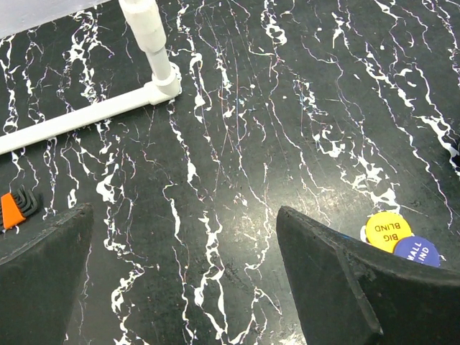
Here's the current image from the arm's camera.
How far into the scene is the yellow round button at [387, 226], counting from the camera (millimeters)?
365 mm
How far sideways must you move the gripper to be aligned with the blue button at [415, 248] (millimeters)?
right 261 mm
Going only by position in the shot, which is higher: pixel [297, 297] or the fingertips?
the fingertips
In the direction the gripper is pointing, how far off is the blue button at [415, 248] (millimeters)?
79 mm
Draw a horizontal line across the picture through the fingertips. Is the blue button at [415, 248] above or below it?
below
